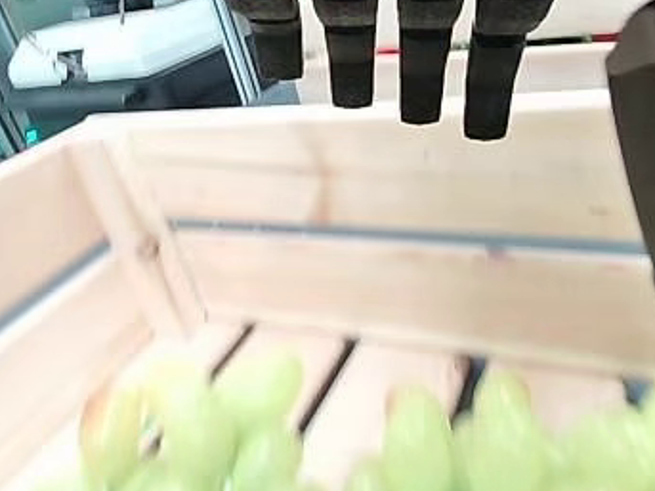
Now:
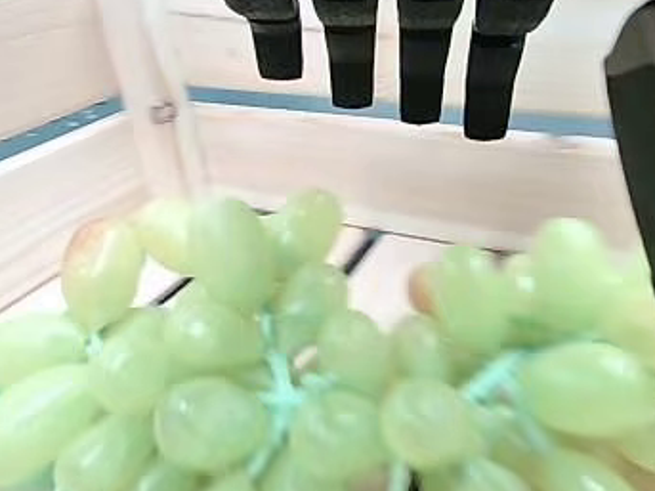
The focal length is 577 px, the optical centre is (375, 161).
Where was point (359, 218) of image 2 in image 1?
[336, 310]
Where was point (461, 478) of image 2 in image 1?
out of view
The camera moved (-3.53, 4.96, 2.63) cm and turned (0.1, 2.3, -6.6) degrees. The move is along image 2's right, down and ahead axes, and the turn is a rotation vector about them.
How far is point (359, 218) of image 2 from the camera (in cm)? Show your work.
In image 1: (336, 310)
Lens distortion: small
Corrected for the turn = (336, 310) rotated by (-0.1, -2.3, 6.6) degrees = (296, 305)
Disparity in y = 305 - 218 = 87 px
Pixels from centre = 305 - 161 = 144 px
Depth = (focal length * move down - pixels from centre * move ahead) / disparity = (577 * 4.96 - 144 * 2.63) / 87 = (2861.92 - 378.72) / 87 = 2483.2 / 87 = 28.5 cm
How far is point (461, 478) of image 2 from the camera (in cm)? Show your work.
In image 1: out of view, so can't triangulate
Depth: about 12.1 cm
